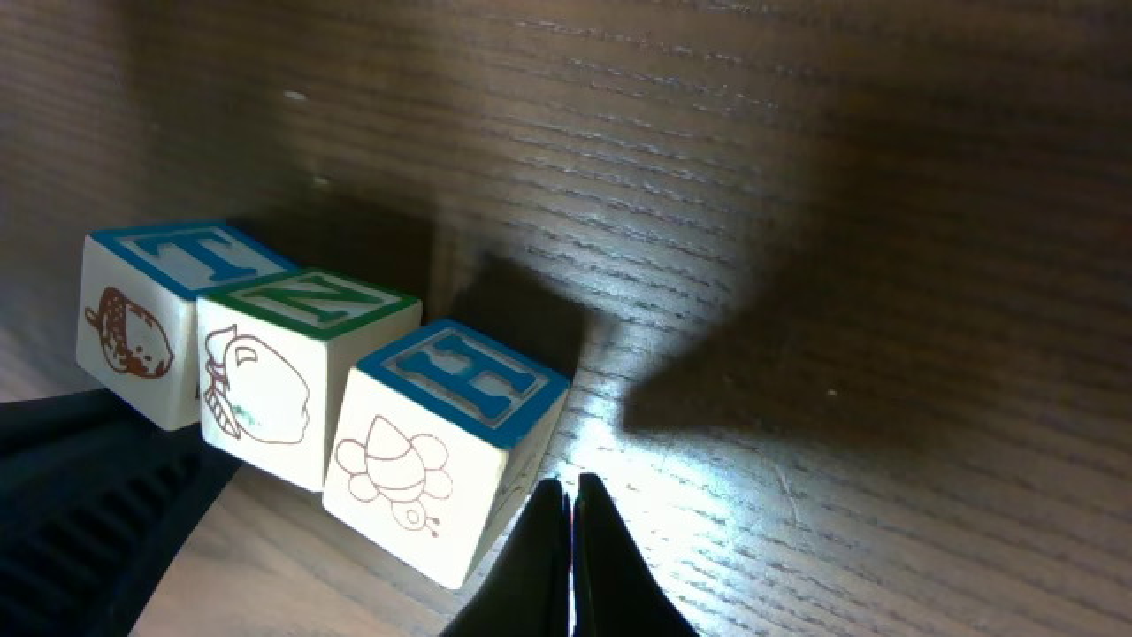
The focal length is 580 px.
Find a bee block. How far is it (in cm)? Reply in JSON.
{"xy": [453, 404], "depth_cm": 9.0}
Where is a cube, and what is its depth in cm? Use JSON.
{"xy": [289, 326], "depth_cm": 9.4}
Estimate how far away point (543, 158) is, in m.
0.100
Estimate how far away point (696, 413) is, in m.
0.102
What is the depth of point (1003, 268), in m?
0.080
